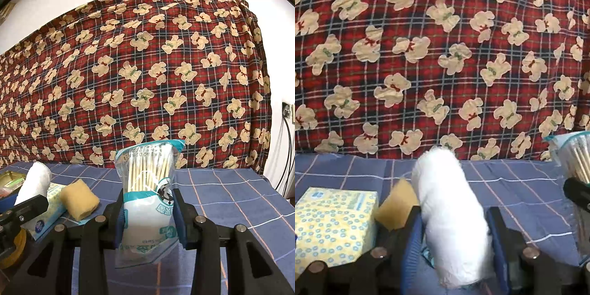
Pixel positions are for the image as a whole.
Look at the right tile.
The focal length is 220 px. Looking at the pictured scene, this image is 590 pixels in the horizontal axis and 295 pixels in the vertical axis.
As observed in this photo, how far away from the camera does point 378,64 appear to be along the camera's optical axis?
1.281 feet

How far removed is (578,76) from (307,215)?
2.259 feet

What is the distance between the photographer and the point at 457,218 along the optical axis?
3.77 inches

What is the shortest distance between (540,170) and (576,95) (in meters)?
0.261

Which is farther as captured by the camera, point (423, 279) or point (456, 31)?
point (456, 31)

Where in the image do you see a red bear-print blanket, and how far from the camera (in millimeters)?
(399, 42), 385 millimeters

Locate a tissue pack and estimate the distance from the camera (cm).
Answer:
(322,227), 15.6 cm

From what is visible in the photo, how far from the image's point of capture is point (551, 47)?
449mm

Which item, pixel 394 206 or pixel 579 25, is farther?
pixel 579 25

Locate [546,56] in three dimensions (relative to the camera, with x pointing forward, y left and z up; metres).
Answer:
(0.455, -0.258, 0.235)

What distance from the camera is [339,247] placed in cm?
13.9

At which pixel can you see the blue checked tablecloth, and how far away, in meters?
[531, 195], 0.367 meters

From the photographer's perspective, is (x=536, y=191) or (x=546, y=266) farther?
(x=536, y=191)

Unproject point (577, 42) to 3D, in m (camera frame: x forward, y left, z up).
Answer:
(0.475, -0.386, 0.315)

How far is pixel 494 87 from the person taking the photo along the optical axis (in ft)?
1.554

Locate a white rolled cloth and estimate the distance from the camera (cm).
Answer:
(451, 217), 9.6 cm

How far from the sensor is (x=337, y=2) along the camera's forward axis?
313 millimetres

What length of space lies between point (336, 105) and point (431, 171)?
36.8 centimetres

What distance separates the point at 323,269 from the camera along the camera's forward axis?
2.47 inches

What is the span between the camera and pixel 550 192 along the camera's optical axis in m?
0.386

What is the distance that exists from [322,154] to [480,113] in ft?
1.226
